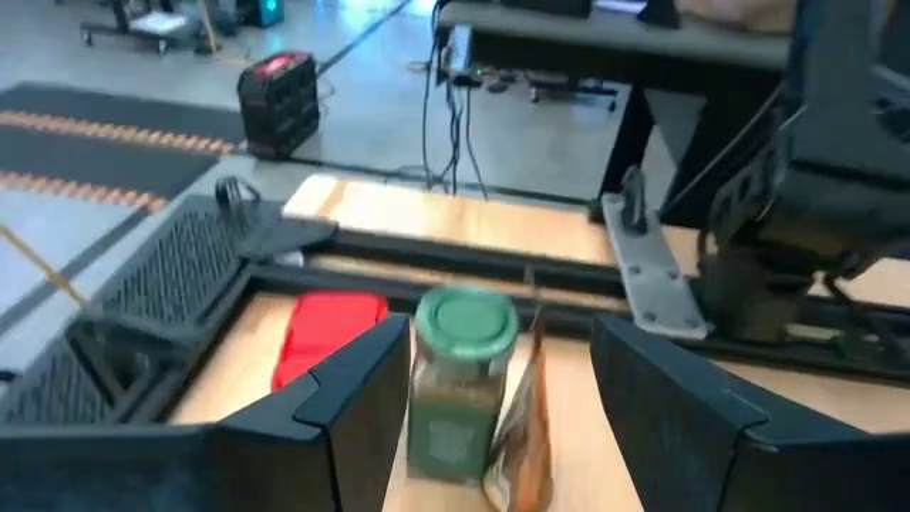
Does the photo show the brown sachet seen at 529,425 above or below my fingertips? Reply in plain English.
In the photo, the brown sachet seen at 529,425 is below the fingertips.

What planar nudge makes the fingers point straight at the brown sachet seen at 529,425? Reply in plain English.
Needs 1.8 centimetres to the right and 7.0 centimetres down to point at the brown sachet seen at 529,425.

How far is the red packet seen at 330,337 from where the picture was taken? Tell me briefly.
It's about 21.1 centimetres away.

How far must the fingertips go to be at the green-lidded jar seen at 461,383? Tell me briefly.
Roughly 9.0 centimetres.

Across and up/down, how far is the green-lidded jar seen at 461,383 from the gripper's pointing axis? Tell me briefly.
Move 0.9 centimetres to the left and 5.9 centimetres down.

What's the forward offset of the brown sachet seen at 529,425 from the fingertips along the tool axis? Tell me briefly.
Estimated 5.4 centimetres.

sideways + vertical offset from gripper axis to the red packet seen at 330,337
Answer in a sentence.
The gripper should go 6.9 centimetres to the left and 5.0 centimetres down.

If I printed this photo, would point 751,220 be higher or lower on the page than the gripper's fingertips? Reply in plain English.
Point 751,220 is higher in the photo.

